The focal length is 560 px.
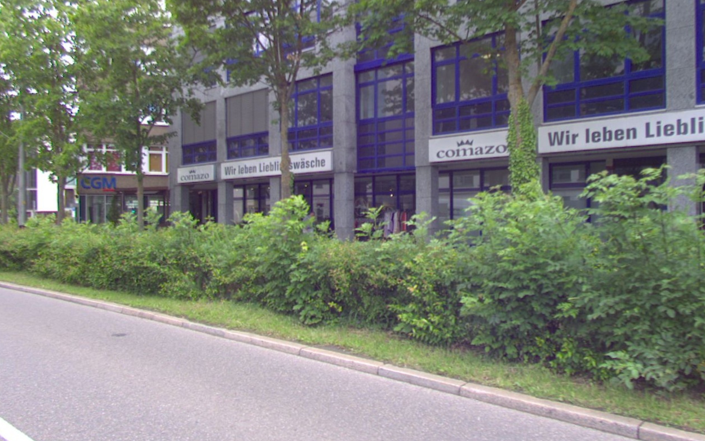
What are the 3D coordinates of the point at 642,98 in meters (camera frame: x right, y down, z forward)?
(7.20, -2.95, 13.72)

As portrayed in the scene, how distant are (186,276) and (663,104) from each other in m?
11.6

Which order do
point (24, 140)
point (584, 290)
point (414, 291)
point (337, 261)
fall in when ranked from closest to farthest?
point (584, 290) → point (414, 291) → point (337, 261) → point (24, 140)

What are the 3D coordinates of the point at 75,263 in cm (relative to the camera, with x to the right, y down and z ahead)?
(-567, 84, 1172)

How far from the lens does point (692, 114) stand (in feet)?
41.5

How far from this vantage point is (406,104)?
63.6ft

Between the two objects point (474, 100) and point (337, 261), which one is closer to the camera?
point (337, 261)

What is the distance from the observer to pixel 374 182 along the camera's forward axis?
23.0m

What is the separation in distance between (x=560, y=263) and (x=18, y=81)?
3100 centimetres

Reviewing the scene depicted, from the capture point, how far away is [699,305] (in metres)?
4.36

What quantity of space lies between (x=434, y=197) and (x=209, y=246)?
32.5ft

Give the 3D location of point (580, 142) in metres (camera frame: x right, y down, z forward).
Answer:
(5.93, -1.97, 14.42)

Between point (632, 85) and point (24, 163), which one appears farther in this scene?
point (24, 163)

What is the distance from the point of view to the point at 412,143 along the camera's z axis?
19.1 metres

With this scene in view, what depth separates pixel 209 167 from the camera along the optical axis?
26142 millimetres

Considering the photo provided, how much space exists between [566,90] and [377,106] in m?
7.17

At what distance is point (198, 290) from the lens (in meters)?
9.38

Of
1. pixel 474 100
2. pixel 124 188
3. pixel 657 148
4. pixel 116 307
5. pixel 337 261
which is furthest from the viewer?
pixel 124 188

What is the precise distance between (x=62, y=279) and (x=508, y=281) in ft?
35.2

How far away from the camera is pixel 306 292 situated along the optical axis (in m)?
7.42

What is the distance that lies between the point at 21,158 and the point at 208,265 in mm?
26360

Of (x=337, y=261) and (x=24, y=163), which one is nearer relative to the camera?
(x=337, y=261)

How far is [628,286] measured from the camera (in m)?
4.82
